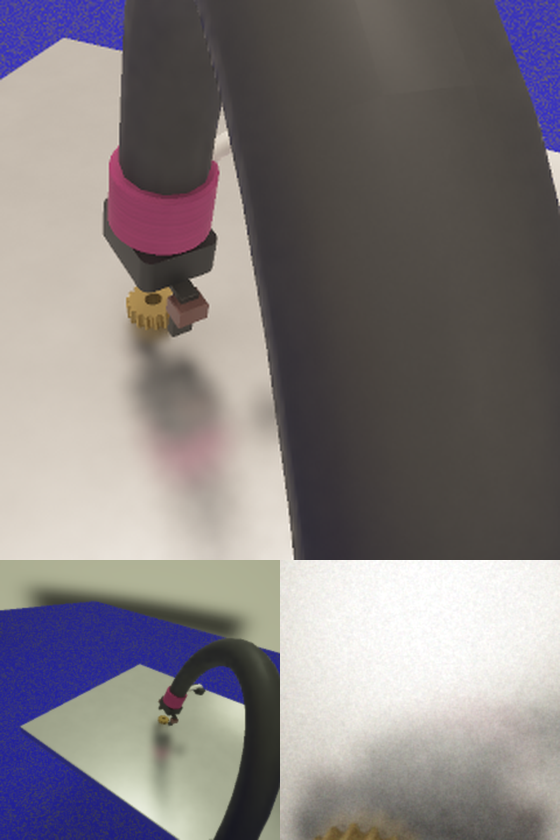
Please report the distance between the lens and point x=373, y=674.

~14.1 cm

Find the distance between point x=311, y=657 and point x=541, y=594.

~6.6 cm

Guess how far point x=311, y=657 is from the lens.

~14.3 cm

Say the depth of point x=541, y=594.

~13.3 cm

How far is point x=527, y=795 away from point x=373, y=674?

~5.8 cm

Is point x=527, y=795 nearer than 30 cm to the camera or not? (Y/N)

Y

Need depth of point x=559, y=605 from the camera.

~13.3 cm

